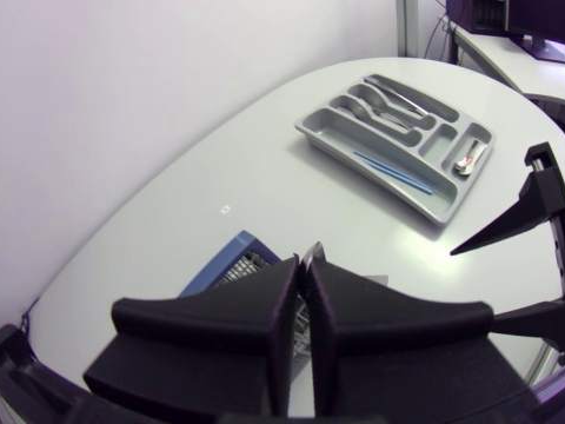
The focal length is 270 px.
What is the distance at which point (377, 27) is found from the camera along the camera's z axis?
870 mm

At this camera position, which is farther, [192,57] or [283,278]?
[192,57]

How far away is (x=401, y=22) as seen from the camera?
0.64 m

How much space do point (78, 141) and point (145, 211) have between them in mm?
245

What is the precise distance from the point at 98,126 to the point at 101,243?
0.29 meters

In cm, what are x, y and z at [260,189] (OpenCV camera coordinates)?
(-4.4, -4.6, 53.9)

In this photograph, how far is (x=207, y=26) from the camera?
526mm

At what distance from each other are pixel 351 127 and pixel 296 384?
483 millimetres

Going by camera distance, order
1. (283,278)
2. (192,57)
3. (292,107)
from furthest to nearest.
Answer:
(292,107)
(192,57)
(283,278)

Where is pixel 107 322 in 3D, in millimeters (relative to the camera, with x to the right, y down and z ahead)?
(-380, 243, 452)

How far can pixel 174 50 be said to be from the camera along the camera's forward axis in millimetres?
515

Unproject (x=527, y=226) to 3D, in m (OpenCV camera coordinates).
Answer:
(0.153, 0.013, 0.115)

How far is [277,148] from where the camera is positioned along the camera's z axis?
595 mm

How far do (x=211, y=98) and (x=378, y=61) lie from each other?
1.775ft

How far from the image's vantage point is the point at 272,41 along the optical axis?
664 mm

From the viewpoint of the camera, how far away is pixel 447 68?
635 mm

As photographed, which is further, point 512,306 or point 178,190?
point 178,190

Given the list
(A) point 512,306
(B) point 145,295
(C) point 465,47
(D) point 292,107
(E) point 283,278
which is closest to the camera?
(E) point 283,278

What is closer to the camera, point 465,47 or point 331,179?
point 331,179

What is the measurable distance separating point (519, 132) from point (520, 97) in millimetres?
201

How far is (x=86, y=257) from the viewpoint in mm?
574

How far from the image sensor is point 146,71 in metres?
0.50

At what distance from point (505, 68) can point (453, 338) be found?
1.05 m
